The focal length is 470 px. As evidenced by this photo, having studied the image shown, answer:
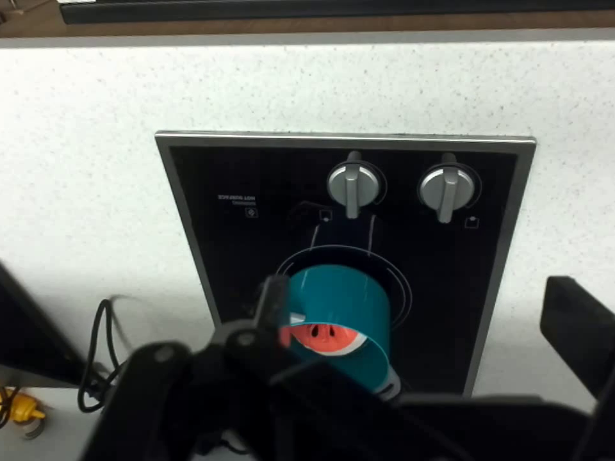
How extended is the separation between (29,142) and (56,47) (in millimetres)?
103

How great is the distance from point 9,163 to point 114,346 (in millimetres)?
279

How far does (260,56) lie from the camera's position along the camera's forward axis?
1.112ft

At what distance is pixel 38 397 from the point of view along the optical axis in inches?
30.45

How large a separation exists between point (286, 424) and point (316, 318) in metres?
0.290

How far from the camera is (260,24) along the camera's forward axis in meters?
0.436

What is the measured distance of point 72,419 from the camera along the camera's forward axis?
2.660 ft

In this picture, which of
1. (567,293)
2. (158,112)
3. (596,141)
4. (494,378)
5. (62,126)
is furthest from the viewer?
(494,378)

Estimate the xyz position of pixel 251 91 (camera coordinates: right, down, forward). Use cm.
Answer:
(-4.2, -10.6, 35.8)

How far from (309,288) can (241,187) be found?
4.24 inches

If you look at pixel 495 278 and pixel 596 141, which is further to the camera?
pixel 495 278

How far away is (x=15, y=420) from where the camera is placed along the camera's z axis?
0.758 metres

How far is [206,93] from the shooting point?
14.39 inches

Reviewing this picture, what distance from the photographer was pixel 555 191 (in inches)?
14.34

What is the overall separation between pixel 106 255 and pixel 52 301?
13.1 cm

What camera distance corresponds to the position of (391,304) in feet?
1.573

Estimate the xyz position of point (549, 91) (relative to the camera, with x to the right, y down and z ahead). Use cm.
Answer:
(16.4, -9.5, 31.4)

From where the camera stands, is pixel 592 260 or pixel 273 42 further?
pixel 592 260

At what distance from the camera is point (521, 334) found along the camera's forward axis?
1.575 ft

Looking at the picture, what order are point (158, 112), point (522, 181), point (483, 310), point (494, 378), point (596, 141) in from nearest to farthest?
1. point (596, 141)
2. point (522, 181)
3. point (158, 112)
4. point (483, 310)
5. point (494, 378)

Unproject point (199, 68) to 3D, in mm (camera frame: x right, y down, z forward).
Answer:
(-80, -121, 354)

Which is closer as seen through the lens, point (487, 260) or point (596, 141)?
point (596, 141)

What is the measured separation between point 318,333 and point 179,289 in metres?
0.173
